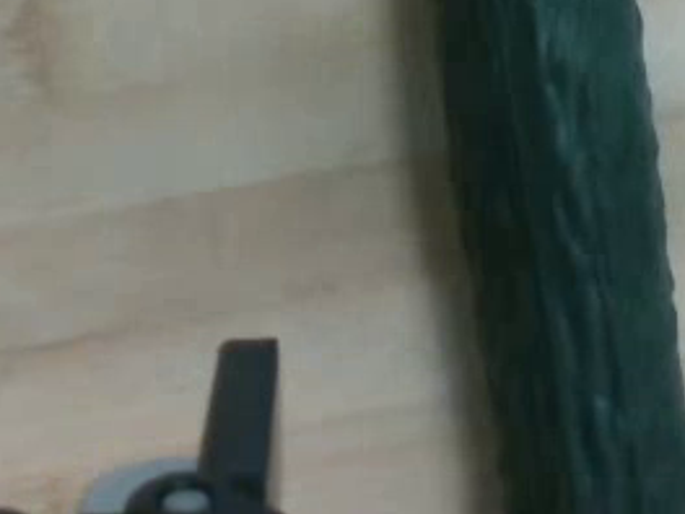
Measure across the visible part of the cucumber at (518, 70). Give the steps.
Actual span: about 3.6 cm
Edge pixels: (445, 81), (640, 53)
Span in pixels = sqrt((640 - 445)^2 + (81 - 53)^2) = 197 px
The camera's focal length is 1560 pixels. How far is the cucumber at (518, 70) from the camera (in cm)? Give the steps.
Distance = focal length * actual span / span in pixels = 1560 * 3.6 / 197 = 28.5 cm
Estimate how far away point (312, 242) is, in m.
0.308
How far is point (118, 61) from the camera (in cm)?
31.8
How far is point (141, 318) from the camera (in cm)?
30.4
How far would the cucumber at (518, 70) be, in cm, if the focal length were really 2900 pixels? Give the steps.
Distance = focal length * actual span / span in pixels = 2900 * 3.6 / 197 = 53.0 cm
